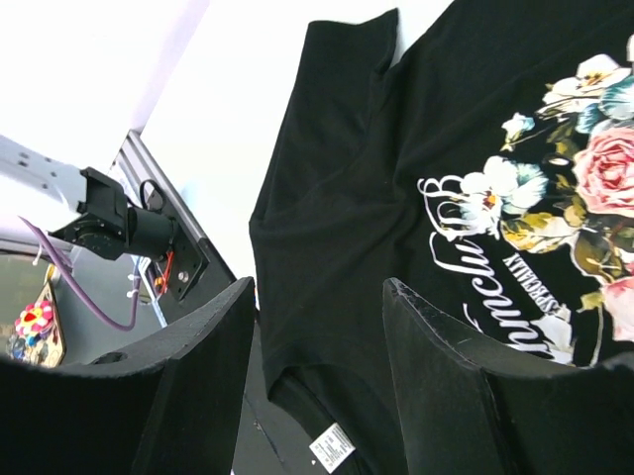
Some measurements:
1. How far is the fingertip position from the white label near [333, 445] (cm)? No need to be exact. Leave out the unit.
22
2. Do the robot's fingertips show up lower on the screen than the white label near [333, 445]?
no
